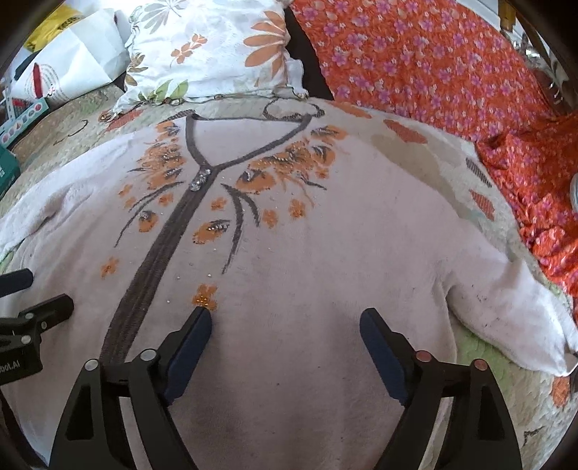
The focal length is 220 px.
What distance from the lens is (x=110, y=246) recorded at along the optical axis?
134mm

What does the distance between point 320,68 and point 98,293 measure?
1.729 ft

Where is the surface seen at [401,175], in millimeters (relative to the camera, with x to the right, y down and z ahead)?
(134, -84, 222)

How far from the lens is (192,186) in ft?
0.575

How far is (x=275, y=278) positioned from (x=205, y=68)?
0.407 meters

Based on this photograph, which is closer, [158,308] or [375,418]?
[375,418]

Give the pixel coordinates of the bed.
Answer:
(542,404)

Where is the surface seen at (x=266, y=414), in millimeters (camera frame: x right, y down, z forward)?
(-9, 79, 84)

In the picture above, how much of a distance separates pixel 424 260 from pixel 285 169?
0.466ft

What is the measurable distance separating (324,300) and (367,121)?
321 mm

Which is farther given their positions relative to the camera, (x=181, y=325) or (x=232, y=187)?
(x=232, y=187)

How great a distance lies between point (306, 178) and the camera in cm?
18.9

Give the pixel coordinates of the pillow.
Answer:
(216, 50)

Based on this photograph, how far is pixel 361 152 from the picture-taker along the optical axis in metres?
0.231

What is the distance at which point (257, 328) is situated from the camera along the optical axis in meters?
0.112

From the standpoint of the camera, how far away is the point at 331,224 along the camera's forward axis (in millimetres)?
162

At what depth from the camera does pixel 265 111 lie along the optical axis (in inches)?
11.70

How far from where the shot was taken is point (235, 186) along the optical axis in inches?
6.93

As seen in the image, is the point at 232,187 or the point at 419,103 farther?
the point at 419,103
